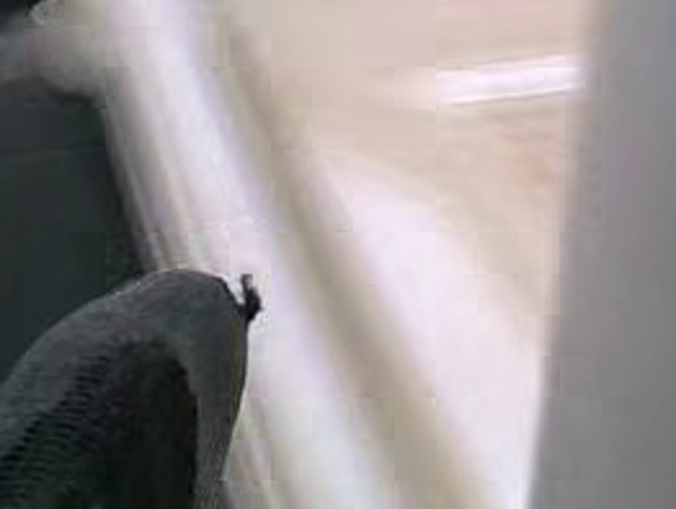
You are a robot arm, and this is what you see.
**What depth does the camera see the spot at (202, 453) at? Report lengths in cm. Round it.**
9 cm.

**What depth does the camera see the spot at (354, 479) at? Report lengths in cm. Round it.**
23 cm.

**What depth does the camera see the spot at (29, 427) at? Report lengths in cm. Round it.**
7 cm.

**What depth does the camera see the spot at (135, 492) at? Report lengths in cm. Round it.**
8 cm.

